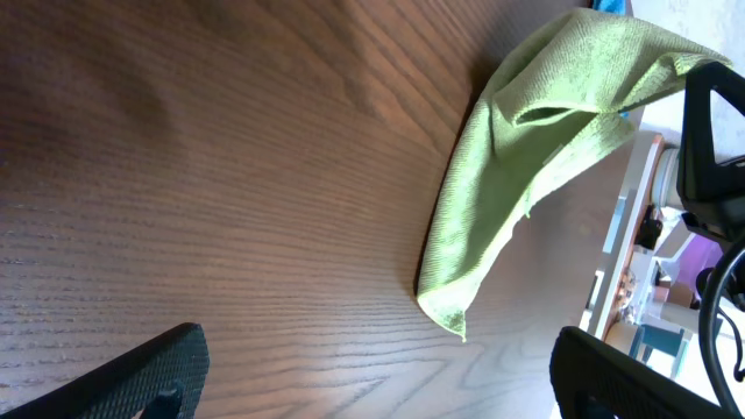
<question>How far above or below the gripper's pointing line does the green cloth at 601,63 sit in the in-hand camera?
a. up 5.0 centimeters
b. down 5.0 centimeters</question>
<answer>a</answer>
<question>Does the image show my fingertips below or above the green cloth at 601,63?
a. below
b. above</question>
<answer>a</answer>
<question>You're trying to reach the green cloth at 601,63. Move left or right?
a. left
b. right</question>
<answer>b</answer>
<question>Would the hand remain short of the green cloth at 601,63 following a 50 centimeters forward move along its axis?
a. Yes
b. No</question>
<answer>b</answer>
